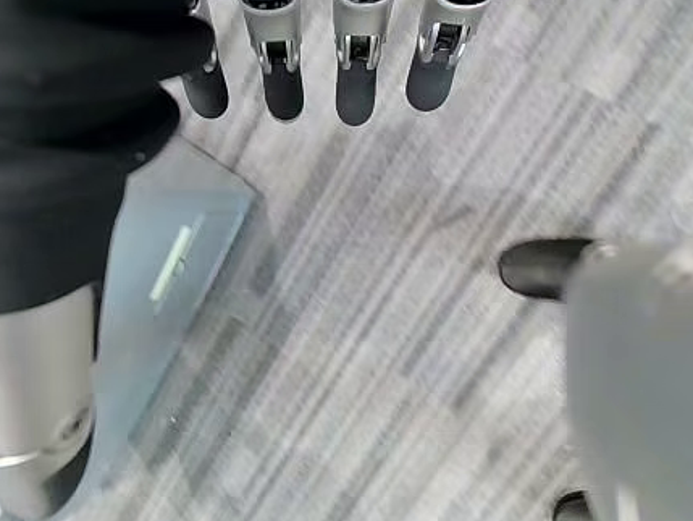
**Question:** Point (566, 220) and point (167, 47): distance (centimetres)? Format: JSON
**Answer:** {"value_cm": 52}

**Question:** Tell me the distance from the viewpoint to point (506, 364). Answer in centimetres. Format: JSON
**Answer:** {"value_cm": 55}

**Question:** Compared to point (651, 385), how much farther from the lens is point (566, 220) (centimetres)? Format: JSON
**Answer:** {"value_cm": 32}

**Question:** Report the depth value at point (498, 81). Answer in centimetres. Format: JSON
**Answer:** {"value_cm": 52}

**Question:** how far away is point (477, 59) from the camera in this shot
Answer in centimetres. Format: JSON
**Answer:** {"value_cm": 52}

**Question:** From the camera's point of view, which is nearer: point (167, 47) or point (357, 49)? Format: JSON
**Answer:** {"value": "point (167, 47)"}

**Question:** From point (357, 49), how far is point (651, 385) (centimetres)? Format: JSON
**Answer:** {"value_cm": 16}

